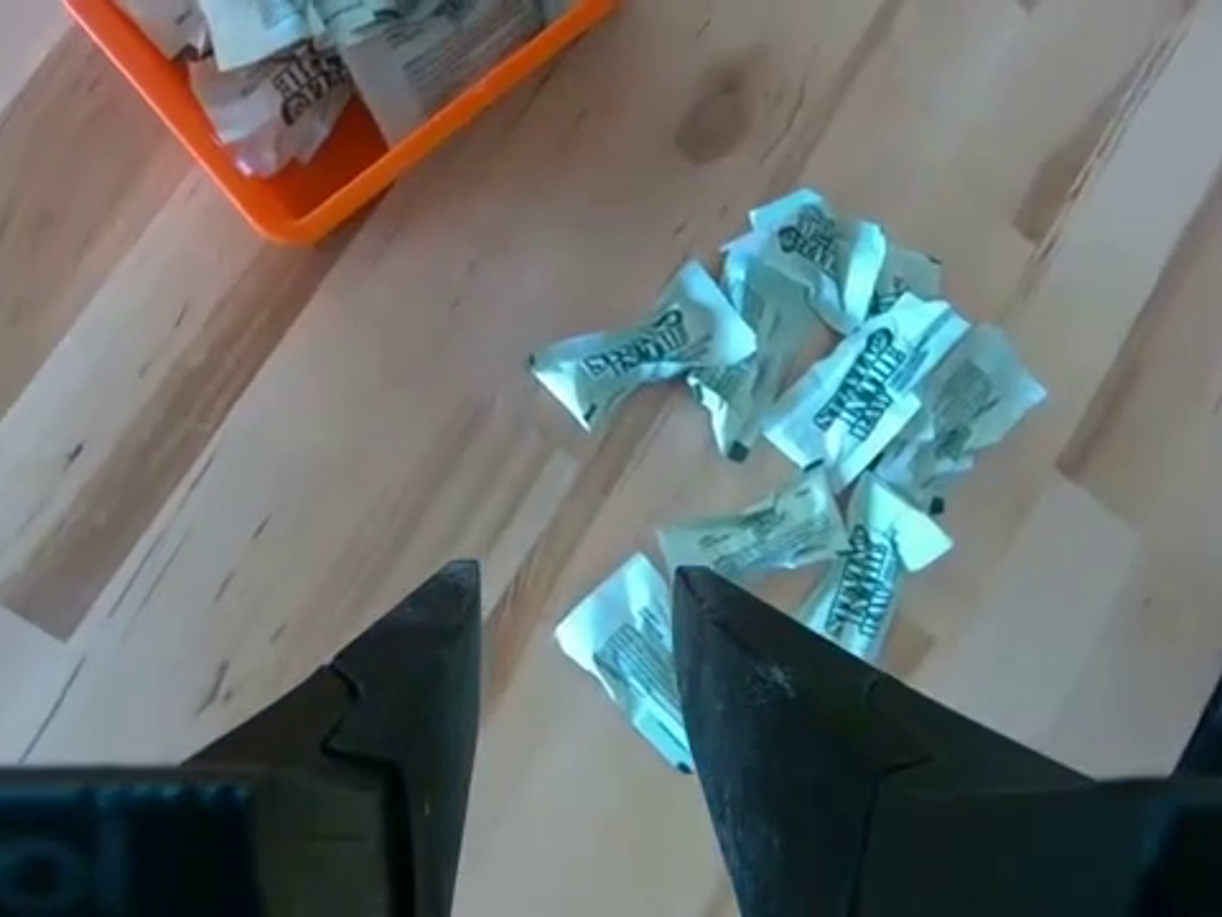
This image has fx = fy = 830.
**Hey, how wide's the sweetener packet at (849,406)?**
3 cm.

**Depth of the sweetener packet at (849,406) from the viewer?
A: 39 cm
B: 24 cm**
B

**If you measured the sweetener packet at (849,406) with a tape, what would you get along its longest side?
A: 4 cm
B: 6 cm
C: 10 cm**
B

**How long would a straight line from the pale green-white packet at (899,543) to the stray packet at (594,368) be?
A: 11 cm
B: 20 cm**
A

